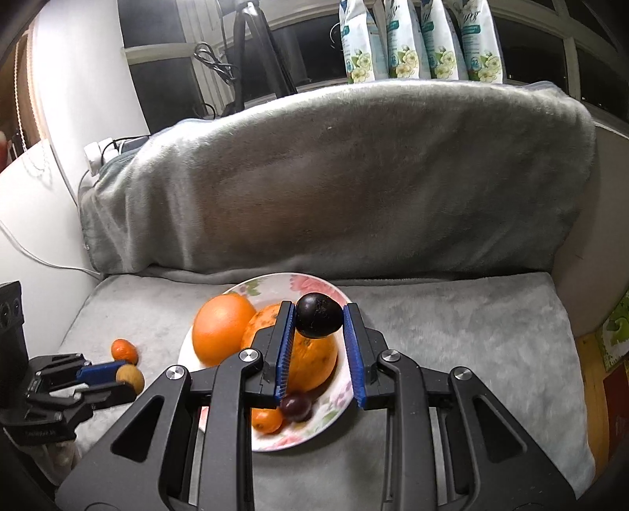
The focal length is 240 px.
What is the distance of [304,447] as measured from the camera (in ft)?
0.455

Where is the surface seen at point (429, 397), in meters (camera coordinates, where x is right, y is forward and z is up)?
(0.038, 0.063, -0.050)

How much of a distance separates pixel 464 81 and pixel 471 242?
151 mm

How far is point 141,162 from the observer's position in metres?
0.241

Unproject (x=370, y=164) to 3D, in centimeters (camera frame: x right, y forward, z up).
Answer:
(4.4, 18.5, 6.8)

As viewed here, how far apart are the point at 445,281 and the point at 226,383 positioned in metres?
0.241

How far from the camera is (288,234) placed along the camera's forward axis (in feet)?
0.829

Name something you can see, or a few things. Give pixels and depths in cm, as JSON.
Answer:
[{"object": "dark plum", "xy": [318, 316], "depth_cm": 12.2}, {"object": "plate", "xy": [271, 289], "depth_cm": 25.4}]

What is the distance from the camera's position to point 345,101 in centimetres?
16.0

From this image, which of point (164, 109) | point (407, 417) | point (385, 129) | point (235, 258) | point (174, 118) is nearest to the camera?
point (407, 417)

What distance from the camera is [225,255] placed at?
0.296m

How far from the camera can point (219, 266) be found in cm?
31.8

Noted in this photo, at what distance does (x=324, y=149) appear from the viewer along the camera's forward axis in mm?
186

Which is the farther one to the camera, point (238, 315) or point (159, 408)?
point (238, 315)

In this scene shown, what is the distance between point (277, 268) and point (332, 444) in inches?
8.17

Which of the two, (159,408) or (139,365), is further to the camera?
(139,365)

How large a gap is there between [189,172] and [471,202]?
27.1cm

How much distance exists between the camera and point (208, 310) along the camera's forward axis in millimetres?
192
